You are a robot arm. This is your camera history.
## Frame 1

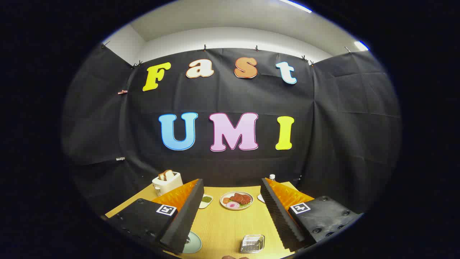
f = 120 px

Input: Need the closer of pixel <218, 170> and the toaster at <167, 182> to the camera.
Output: The toaster at <167, 182>
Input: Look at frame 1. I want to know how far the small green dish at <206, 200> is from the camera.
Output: Around 626 millimeters
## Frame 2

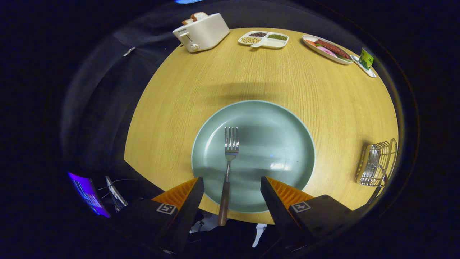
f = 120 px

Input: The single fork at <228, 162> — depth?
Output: Around 200 millimeters
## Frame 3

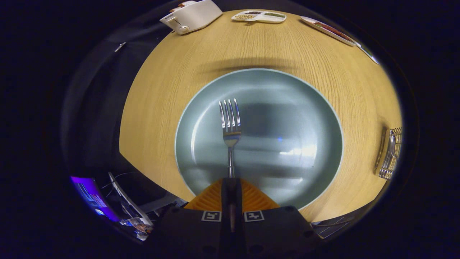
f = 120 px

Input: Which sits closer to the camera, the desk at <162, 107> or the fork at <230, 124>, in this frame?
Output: The fork
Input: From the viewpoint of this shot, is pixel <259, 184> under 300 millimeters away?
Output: Yes
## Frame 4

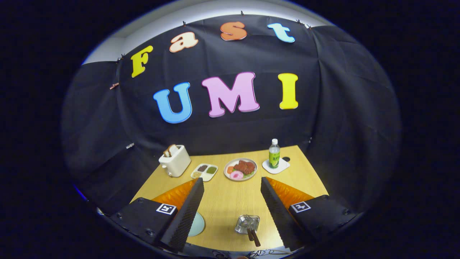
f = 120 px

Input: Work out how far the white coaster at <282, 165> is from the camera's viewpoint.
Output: Around 661 millimeters
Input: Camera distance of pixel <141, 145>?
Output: Around 981 millimeters
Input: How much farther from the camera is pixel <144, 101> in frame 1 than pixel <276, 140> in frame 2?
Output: 625 millimeters
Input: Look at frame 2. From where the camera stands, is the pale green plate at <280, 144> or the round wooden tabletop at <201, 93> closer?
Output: The pale green plate
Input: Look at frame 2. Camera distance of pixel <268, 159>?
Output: Around 188 millimeters
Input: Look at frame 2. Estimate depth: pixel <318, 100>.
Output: Around 187 millimeters
